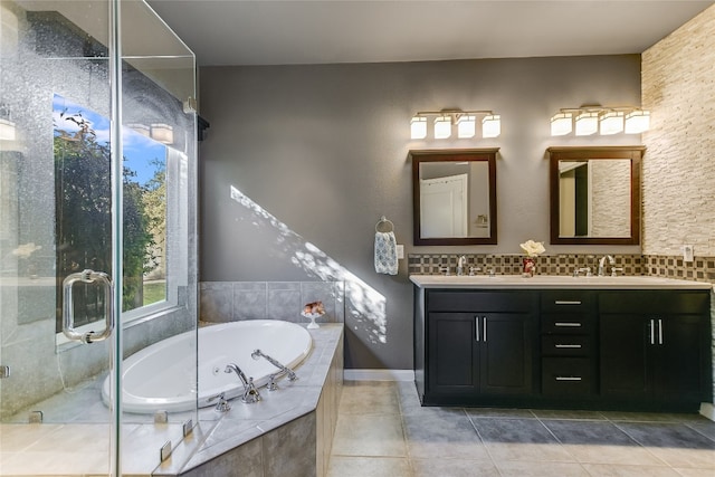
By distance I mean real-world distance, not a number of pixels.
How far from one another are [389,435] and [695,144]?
9.46ft

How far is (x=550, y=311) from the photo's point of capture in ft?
7.79

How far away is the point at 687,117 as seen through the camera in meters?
2.47

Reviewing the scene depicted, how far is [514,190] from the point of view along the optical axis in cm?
292

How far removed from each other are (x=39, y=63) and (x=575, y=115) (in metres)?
3.55

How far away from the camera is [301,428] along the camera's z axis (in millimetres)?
1434

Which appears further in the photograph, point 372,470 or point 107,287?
point 372,470

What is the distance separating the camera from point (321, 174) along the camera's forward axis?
9.79ft

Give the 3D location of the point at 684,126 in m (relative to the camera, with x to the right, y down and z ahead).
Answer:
(2.39, -0.82, 2.50)

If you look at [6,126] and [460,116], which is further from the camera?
[460,116]

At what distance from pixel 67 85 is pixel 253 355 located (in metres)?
1.67

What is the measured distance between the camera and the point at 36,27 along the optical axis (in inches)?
60.9

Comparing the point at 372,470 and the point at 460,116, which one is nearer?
the point at 372,470

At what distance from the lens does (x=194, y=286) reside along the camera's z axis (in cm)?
184

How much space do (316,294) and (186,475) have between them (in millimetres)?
1853

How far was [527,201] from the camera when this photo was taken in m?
2.92

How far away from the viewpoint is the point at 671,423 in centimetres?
222

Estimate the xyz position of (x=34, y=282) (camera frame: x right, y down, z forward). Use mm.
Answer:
(-1410, 190, 1493)

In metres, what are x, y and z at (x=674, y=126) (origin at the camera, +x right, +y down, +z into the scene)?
(2.39, -0.84, 2.58)

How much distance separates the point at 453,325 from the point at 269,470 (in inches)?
59.4

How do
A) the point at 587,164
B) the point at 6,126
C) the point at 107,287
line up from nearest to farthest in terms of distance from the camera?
the point at 107,287 < the point at 6,126 < the point at 587,164

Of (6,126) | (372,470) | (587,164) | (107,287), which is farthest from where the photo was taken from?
(587,164)

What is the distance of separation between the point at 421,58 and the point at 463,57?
35 centimetres
